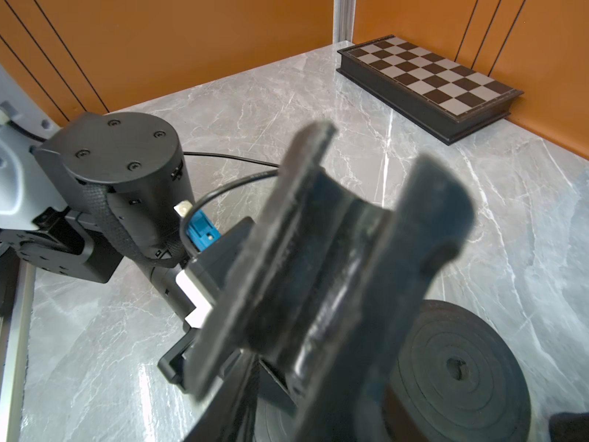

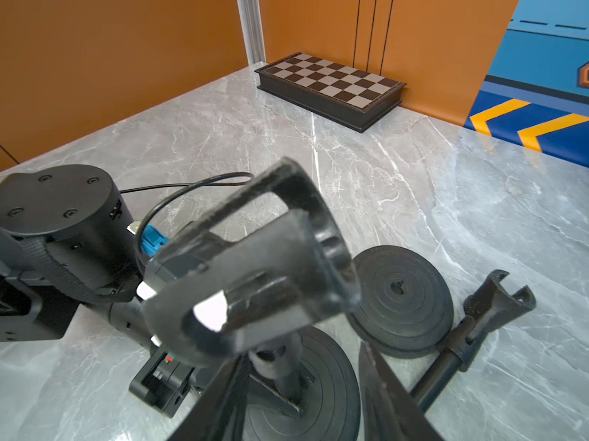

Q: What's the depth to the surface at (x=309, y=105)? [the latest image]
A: 529 millimetres.
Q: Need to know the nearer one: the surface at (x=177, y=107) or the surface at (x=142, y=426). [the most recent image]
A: The surface at (x=142, y=426).
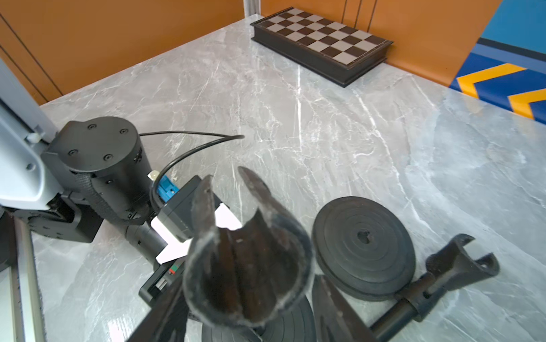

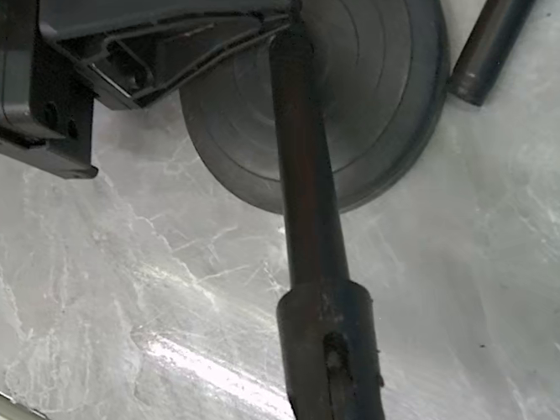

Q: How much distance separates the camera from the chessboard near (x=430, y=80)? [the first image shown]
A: 425 millimetres.
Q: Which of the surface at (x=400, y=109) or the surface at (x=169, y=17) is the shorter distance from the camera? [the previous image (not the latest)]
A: The surface at (x=400, y=109).
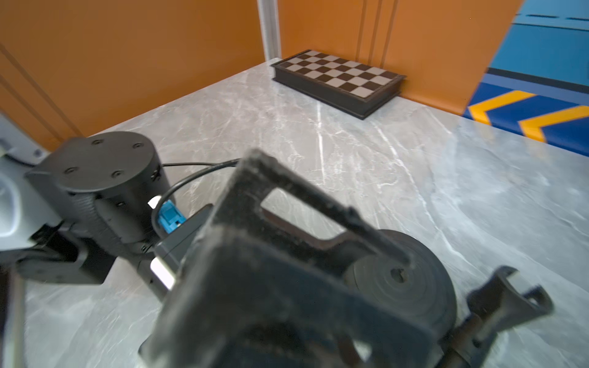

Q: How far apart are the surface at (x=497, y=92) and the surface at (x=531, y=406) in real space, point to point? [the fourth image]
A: 112 millimetres.
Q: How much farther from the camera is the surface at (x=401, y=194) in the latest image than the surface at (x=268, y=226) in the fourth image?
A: 58 millimetres.
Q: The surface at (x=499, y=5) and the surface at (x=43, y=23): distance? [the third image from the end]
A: 859 millimetres.
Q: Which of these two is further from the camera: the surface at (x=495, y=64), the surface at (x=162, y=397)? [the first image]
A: The surface at (x=495, y=64).
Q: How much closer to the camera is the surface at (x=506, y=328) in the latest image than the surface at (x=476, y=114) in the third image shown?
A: 252 millimetres.
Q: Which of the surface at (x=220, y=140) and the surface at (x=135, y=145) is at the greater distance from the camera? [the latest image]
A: The surface at (x=220, y=140).
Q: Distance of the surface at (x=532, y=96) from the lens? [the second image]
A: 396 millimetres.
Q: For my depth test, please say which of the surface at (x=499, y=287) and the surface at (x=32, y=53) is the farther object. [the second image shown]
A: The surface at (x=32, y=53).
